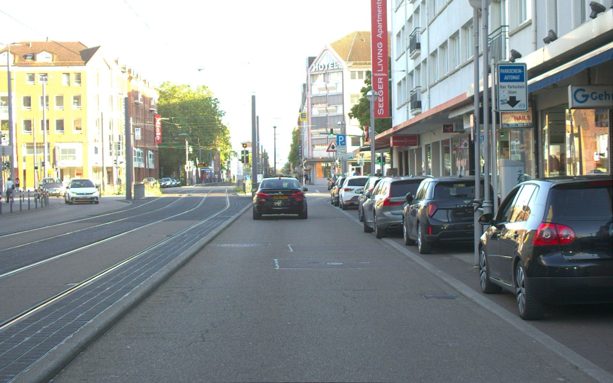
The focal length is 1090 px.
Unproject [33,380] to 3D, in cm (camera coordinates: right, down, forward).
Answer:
(-194, 137, 783)

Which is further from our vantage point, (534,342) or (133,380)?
(534,342)

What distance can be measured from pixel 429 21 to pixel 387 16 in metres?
11.8

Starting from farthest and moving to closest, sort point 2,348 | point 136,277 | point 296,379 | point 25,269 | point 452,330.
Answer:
point 25,269 → point 136,277 → point 452,330 → point 2,348 → point 296,379

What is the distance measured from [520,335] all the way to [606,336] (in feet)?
2.74

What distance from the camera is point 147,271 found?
16.8 meters

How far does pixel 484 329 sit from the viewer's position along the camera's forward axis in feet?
36.2

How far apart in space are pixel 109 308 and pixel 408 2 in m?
54.4

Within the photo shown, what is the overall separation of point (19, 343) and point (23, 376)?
1.64m

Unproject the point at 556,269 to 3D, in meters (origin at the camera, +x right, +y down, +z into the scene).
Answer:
(2.45, 0.79, 10.64)

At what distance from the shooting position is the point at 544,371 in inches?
341

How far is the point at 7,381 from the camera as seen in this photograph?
7777 millimetres

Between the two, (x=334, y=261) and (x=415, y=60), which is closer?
(x=334, y=261)

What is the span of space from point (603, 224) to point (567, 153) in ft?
57.7

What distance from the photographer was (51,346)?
30.8ft

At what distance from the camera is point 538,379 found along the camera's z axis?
8276 millimetres

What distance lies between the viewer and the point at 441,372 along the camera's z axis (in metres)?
8.54

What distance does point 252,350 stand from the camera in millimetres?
9659

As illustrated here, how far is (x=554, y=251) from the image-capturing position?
10701mm

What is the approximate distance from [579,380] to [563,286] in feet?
8.18

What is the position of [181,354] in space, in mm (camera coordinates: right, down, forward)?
(-1059, 1420, 9399)

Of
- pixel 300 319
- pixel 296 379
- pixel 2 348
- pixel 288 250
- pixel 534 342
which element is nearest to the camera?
pixel 296 379

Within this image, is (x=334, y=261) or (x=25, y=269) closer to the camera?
(x=25, y=269)
